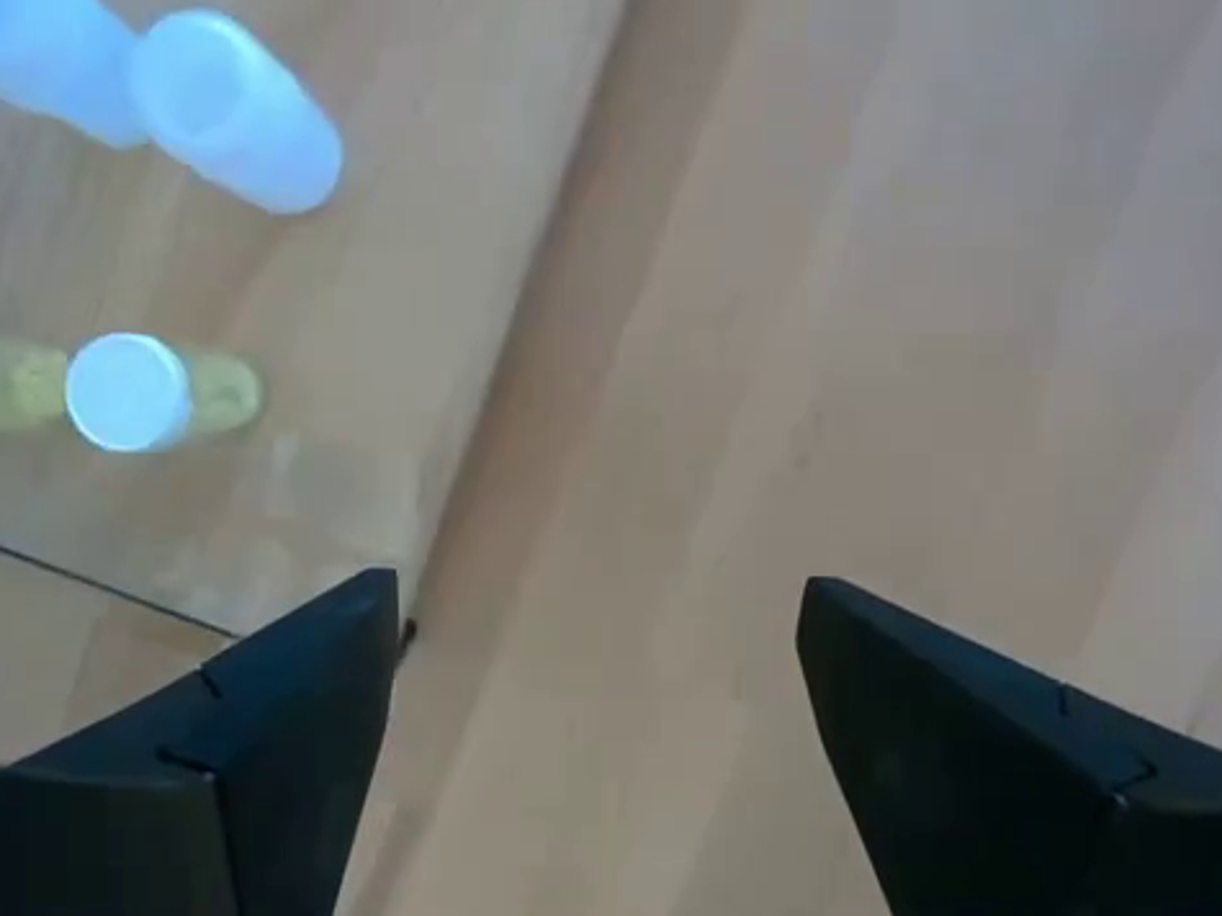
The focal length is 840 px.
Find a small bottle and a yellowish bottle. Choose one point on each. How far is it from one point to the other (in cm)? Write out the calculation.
Small bottle: at (237, 119), depth ~ 18.4 cm
Yellowish bottle: at (155, 394), depth ~ 18.7 cm
Gap across the image ~ 6.4 cm
Depth gap = 18.7 - 18.4 = 0.3 cm
Straight-line distance = sqrt(gap across the image**2 + depth gap**2) = sqrt(6.4**2 + 0.3**2) = 6.4 cm
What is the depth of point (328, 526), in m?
0.25
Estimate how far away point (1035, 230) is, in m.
0.27
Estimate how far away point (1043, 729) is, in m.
0.06
